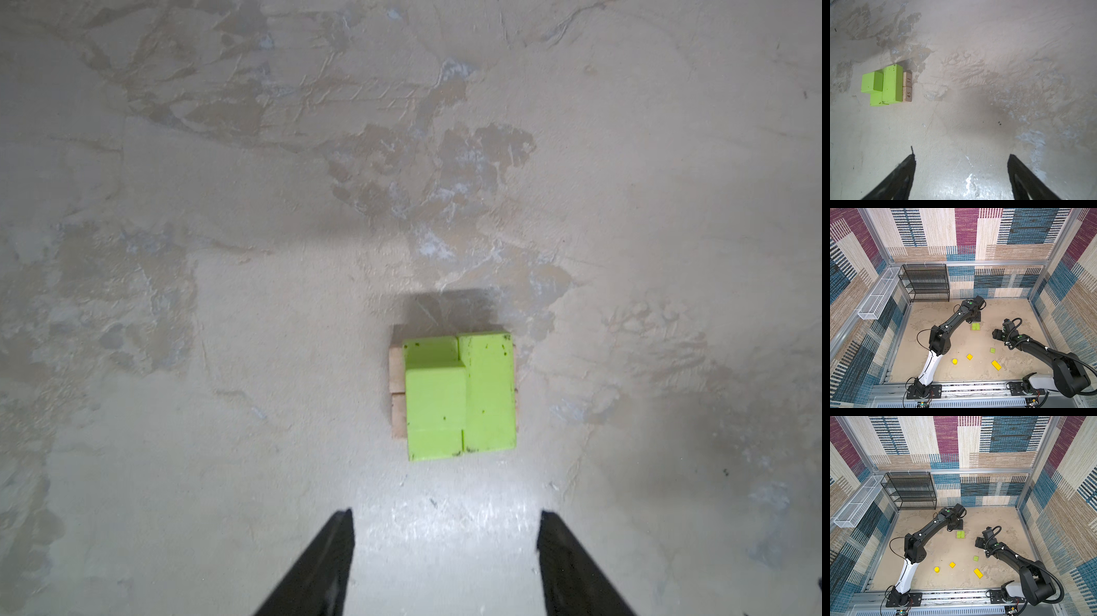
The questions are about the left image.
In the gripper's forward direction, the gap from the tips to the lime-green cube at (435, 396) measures 2.9 in.
